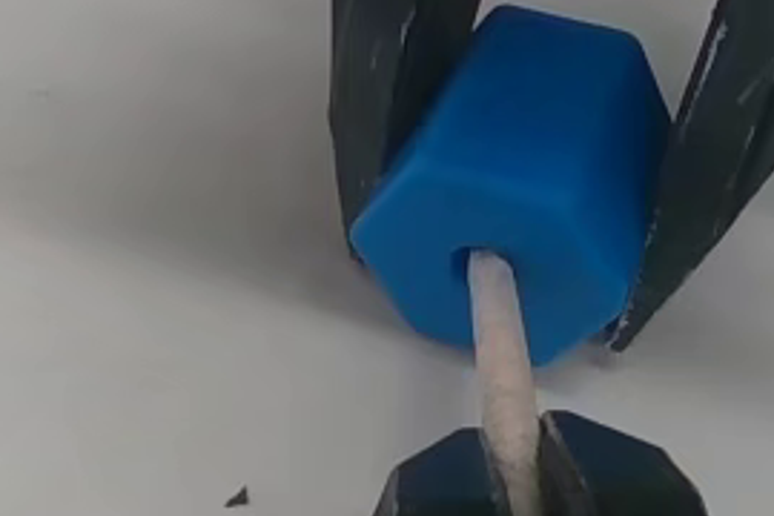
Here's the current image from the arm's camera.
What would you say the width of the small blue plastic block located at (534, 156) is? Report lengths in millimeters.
26 mm.

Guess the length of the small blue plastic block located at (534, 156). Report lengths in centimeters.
3.9 cm.

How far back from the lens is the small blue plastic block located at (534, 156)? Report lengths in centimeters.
11.1 cm.

